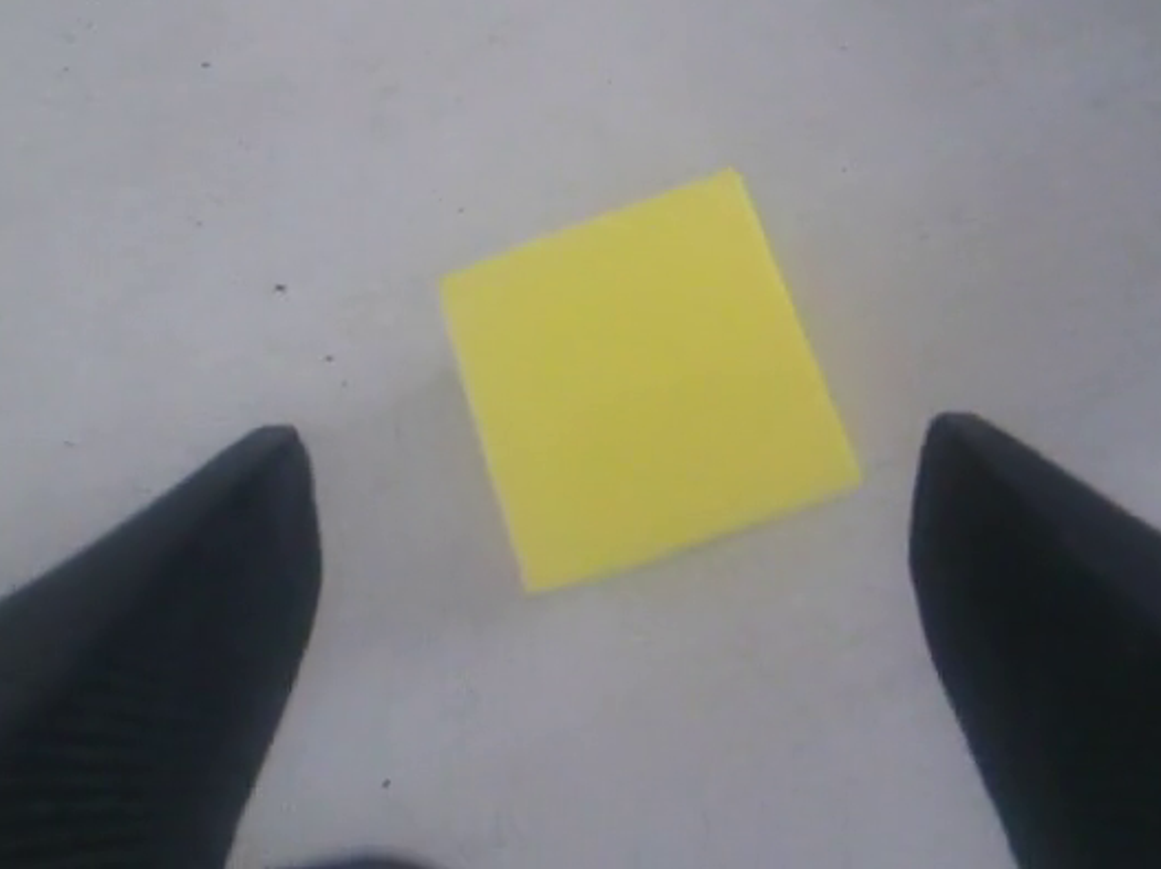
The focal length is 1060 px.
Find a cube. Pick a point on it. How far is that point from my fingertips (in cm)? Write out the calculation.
Where the fingertips would meet: pixel (599, 539), depth ≈ 12.1 cm
Cube: pixel (643, 376), depth ≈ 18.7 cm
Ahead = object depth - fingertip depth = 18.7 - 12.1 = 6.6 cm
Right of the fingertips ≈ 0.8 cm
Down from the fingertips ≈ -1.3 cm
Distance = √(ahead² + right² + down²) = √(6.6² + 0.8² + (-1.3)²) = 6.8 cm
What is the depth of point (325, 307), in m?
0.272
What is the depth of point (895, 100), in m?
0.261
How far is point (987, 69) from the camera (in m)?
0.259
